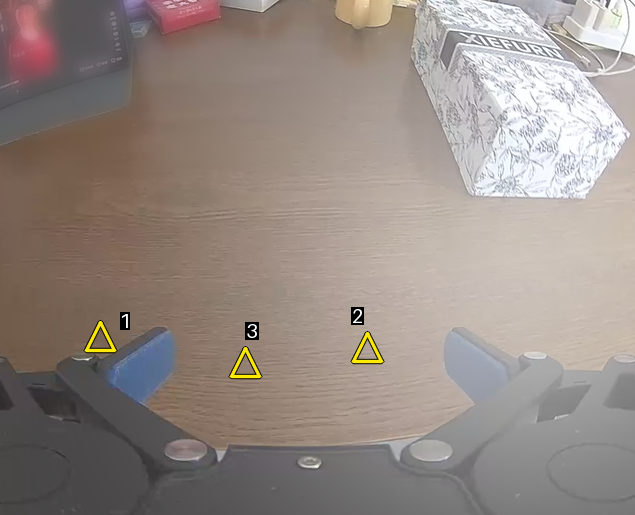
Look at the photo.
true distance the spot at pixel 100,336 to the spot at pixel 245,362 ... 11.5 centimeters
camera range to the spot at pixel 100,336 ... 27.9 centimeters
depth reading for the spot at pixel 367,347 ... 28.6 centimeters
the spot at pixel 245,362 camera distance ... 27.7 centimeters
